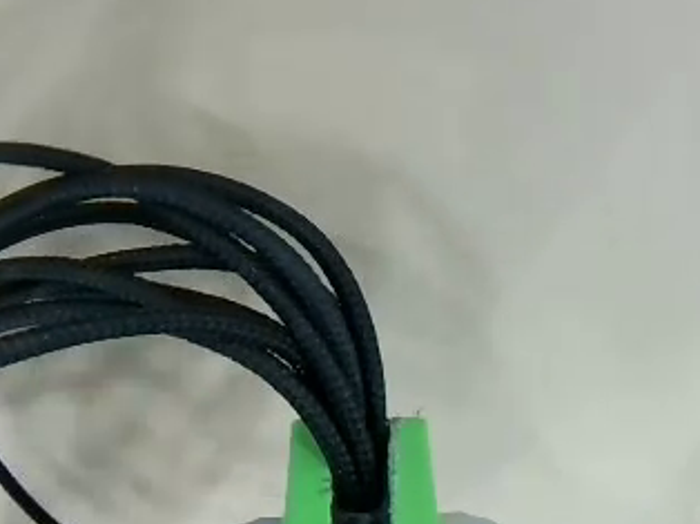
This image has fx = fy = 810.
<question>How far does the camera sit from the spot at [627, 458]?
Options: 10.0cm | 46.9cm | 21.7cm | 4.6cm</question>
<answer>21.7cm</answer>
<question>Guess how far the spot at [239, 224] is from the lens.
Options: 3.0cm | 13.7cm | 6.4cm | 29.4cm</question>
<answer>13.7cm</answer>
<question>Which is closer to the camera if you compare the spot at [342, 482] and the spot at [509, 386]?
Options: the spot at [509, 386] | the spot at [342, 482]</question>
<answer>the spot at [342, 482]</answer>
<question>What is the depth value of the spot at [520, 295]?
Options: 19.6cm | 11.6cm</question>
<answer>19.6cm</answer>
